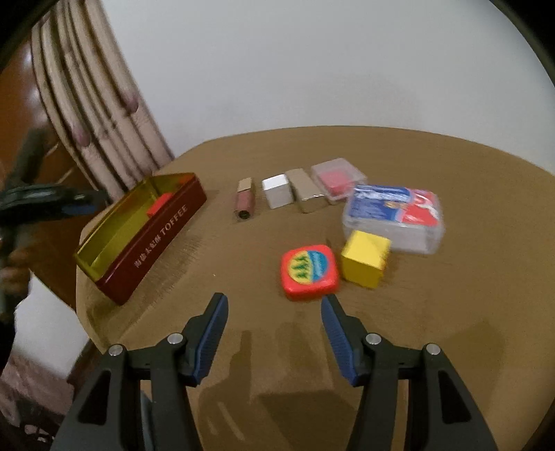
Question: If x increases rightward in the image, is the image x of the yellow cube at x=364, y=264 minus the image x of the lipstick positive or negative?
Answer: Positive

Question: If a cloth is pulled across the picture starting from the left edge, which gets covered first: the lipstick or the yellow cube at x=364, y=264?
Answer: The lipstick

